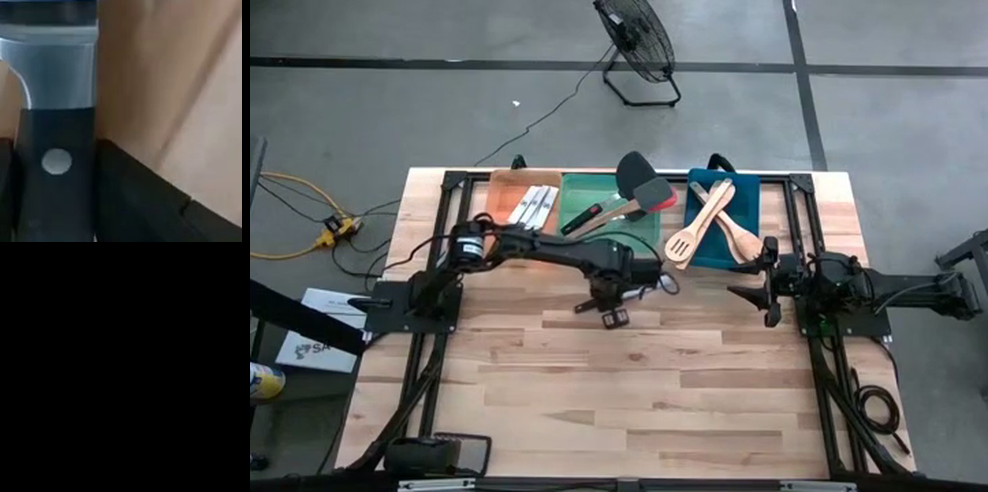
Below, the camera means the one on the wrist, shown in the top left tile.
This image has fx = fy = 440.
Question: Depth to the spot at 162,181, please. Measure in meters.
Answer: It's 0.09 m away.

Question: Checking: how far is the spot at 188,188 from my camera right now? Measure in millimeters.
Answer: I'd estimate 106 mm.

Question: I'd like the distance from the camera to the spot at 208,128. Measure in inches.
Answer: I'd say 4 in.

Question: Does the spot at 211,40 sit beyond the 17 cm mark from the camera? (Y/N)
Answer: N

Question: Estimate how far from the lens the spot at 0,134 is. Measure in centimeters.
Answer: Estimated at 9 cm.

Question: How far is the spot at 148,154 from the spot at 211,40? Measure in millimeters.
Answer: I get 27 mm.

